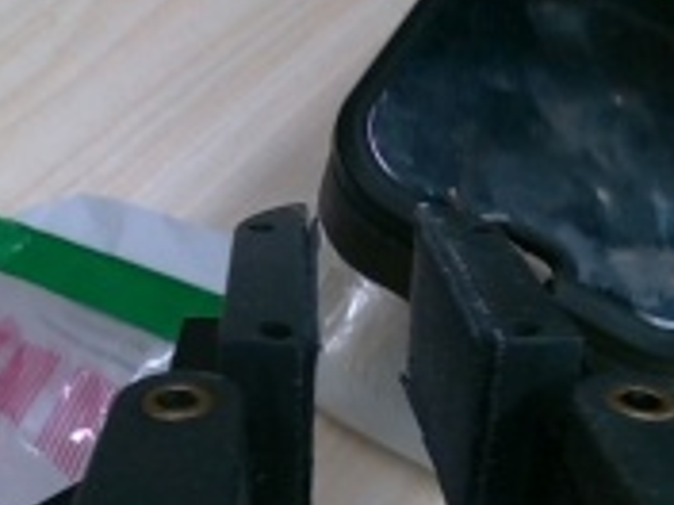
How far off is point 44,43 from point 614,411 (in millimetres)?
218

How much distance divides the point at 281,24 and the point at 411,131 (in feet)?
0.473

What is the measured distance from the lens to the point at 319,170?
240 millimetres

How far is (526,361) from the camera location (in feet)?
0.244

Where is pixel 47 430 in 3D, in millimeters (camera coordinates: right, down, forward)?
(-49, 30, 137)

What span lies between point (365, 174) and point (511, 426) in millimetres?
60

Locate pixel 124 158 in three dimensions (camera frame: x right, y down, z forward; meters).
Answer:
(-0.059, -0.026, 0.229)

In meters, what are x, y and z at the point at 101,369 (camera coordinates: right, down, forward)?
(-0.040, 0.020, 0.140)

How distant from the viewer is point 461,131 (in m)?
0.138

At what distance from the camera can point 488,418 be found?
75 millimetres

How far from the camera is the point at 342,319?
0.214 metres

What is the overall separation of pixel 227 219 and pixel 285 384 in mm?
150

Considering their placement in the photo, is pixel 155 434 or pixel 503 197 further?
pixel 503 197

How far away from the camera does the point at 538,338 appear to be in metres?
0.075

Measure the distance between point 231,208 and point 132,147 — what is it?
33 mm

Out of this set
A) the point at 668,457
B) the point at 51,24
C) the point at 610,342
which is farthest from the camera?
the point at 51,24

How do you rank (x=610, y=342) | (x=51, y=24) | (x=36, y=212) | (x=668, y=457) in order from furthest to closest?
1. (x=51, y=24)
2. (x=36, y=212)
3. (x=610, y=342)
4. (x=668, y=457)

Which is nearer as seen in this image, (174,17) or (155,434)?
(155,434)

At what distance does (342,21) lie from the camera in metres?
0.273

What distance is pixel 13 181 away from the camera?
0.716ft

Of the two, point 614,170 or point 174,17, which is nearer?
point 614,170

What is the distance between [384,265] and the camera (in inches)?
5.09

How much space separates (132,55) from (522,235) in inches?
6.25
